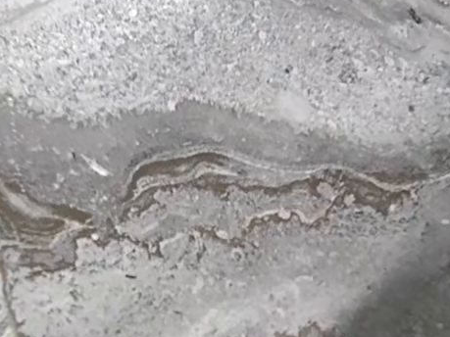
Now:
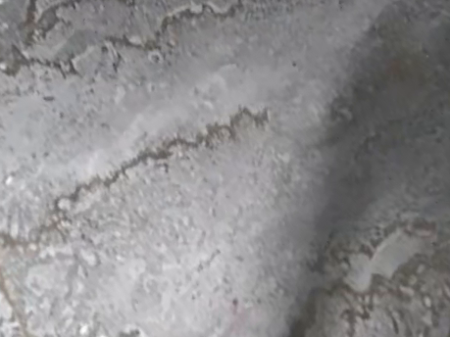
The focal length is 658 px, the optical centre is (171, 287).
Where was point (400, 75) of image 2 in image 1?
out of view
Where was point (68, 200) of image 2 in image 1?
out of view
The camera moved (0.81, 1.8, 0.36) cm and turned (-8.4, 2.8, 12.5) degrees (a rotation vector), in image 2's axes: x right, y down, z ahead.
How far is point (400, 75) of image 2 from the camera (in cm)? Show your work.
Same point in image 1: out of view, so can't triangulate
Estimated depth: about 17.6 cm
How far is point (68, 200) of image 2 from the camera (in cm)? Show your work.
Same point in image 1: out of view, so can't triangulate
Estimated depth: about 14.0 cm
